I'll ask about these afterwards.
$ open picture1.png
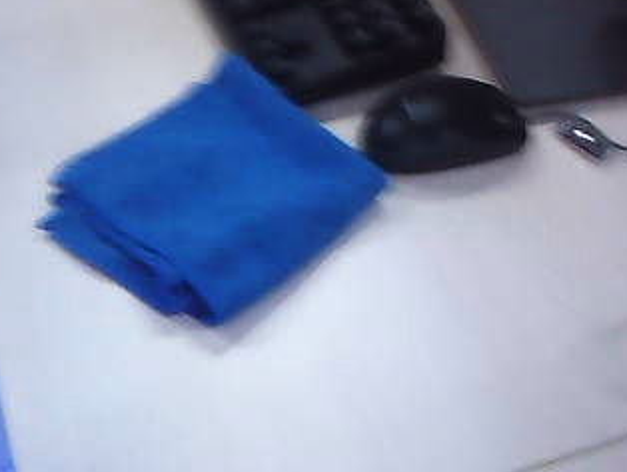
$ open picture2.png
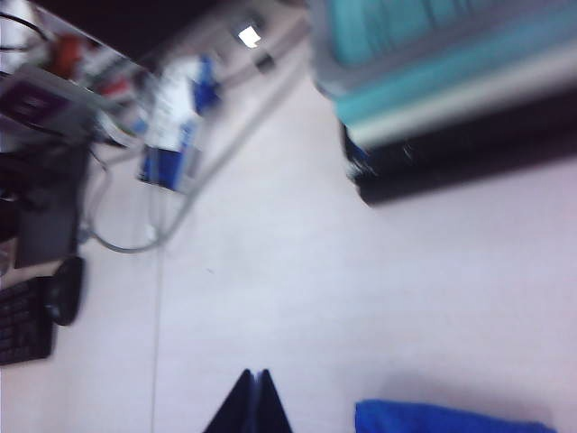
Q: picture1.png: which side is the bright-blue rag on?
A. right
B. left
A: B
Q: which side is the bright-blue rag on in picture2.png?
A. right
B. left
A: A
